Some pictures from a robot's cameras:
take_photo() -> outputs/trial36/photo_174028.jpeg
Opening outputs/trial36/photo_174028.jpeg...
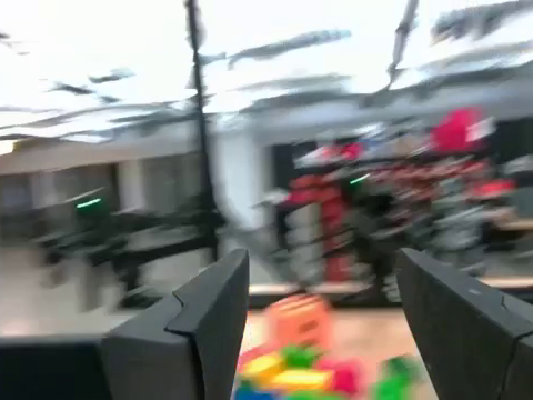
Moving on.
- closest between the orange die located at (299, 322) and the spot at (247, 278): the spot at (247, 278)
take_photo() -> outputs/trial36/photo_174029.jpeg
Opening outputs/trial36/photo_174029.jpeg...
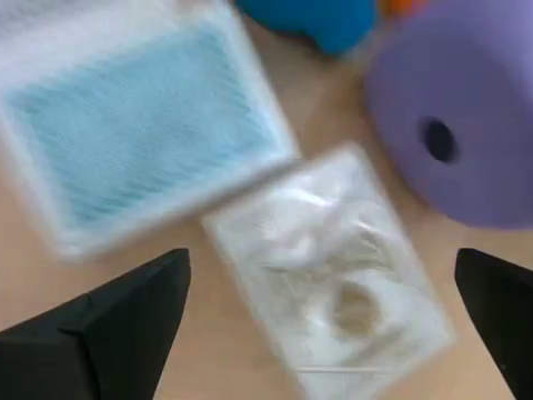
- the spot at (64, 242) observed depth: 0.4 feet
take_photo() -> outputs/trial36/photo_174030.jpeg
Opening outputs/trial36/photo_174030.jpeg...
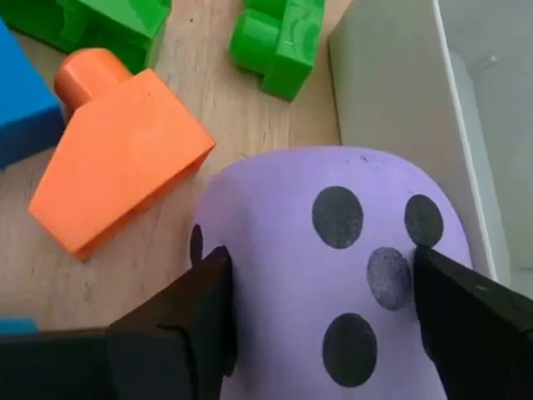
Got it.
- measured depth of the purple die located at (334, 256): 0.3 feet
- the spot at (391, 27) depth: 0.5 feet
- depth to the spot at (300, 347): 0.3 feet
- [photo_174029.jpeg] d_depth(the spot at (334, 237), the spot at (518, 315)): 0.3 feet
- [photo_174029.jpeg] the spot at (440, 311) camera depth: 0.5 feet
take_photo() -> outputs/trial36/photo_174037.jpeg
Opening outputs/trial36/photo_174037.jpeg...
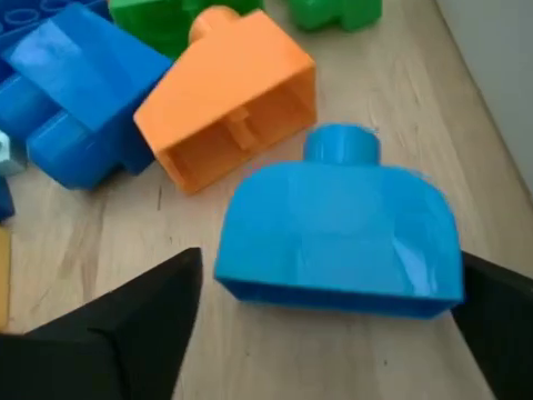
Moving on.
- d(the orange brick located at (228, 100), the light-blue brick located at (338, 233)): 0.2 feet
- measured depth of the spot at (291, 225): 0.3 feet
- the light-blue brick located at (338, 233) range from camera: 0.3 feet
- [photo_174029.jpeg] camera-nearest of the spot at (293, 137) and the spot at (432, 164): the spot at (432, 164)
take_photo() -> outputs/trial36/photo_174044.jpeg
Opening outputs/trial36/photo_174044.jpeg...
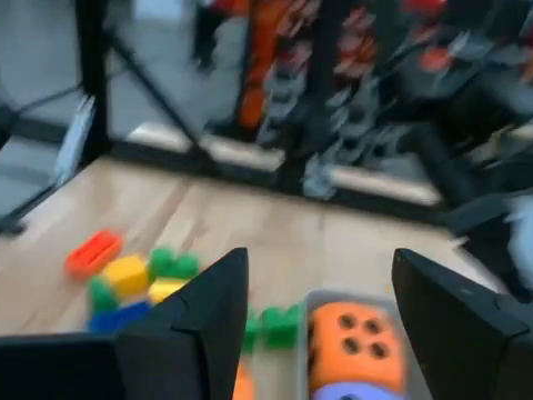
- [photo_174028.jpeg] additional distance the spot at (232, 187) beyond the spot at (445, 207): 8.6 feet
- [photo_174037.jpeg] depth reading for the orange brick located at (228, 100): 0.4 feet
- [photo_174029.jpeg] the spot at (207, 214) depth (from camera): 0.5 feet
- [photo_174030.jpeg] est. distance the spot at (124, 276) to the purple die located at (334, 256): 0.3 feet
